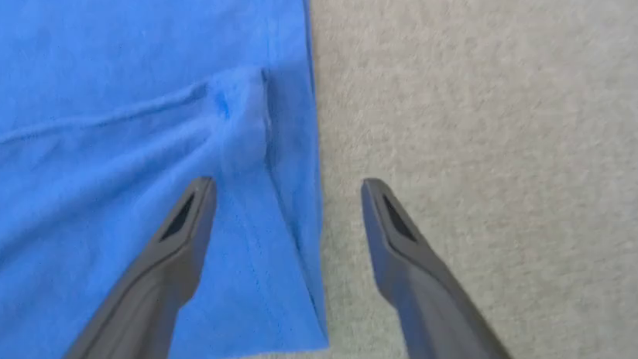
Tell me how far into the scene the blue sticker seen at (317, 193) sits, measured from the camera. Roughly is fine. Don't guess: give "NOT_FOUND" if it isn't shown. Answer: NOT_FOUND
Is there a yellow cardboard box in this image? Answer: no
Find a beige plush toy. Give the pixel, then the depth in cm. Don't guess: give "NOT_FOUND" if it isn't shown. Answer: NOT_FOUND
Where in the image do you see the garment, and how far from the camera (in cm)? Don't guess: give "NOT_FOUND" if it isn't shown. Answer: (28, 56), 16 cm
